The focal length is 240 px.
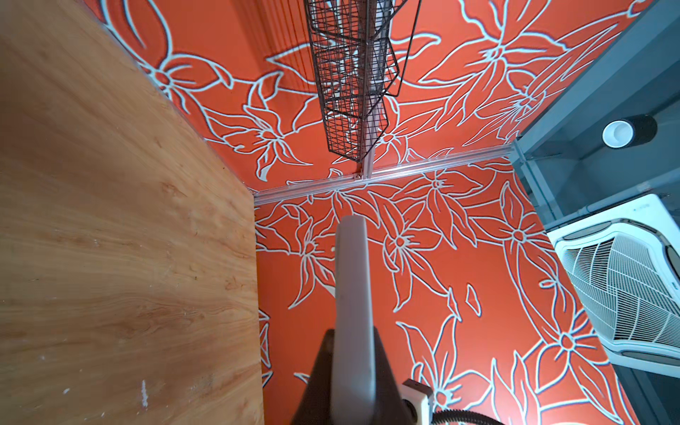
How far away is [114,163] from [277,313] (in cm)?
57.0

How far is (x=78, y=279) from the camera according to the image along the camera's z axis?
0.765 ft

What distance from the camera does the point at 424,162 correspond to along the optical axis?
0.867 meters

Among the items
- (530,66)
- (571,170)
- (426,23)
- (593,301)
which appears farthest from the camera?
(571,170)

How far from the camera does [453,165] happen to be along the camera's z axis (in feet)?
2.892

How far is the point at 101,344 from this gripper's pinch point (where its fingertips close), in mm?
301

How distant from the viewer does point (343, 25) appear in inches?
15.65

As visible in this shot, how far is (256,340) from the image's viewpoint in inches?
24.09

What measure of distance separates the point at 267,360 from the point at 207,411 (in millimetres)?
327

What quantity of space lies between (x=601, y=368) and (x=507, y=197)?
498 mm

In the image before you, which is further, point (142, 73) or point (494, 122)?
point (494, 122)

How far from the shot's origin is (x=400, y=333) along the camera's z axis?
700 millimetres

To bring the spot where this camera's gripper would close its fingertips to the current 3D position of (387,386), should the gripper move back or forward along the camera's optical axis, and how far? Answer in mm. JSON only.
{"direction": "back", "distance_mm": 29}

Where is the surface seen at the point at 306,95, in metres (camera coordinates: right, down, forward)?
(-0.086, -0.222, 0.518)

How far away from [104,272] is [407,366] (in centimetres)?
69.8

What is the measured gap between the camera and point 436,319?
27.92 inches

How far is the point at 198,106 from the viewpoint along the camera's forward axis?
1.587ft

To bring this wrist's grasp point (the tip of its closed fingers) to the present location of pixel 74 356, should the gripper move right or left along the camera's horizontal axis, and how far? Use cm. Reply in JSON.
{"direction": "left", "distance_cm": 24.8}

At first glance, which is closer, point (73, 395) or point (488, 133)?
point (73, 395)

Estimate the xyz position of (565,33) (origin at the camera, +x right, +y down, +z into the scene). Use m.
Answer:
(0.457, -0.331, 0.493)

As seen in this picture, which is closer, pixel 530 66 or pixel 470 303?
pixel 530 66

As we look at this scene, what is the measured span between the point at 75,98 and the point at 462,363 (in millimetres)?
910

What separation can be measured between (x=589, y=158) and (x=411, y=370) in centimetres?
300.4

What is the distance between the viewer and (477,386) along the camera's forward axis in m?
0.647

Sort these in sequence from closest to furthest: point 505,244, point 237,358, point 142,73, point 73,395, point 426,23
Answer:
1. point 73,395
2. point 142,73
3. point 426,23
4. point 237,358
5. point 505,244

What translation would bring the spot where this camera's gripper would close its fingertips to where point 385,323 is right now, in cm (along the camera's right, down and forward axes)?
(12.0, 28.0, 61.6)

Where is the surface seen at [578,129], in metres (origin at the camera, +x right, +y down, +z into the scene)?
(2.315, -0.699, 2.370)
